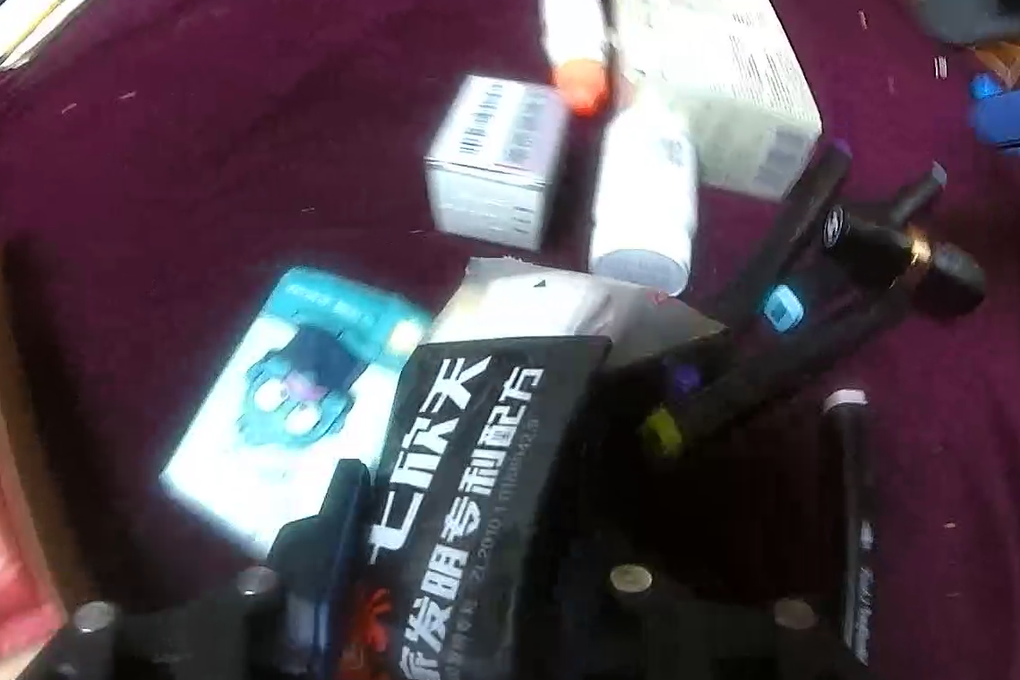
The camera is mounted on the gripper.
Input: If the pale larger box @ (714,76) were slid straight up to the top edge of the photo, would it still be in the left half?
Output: No
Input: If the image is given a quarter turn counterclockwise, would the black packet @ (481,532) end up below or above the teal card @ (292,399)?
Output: Above
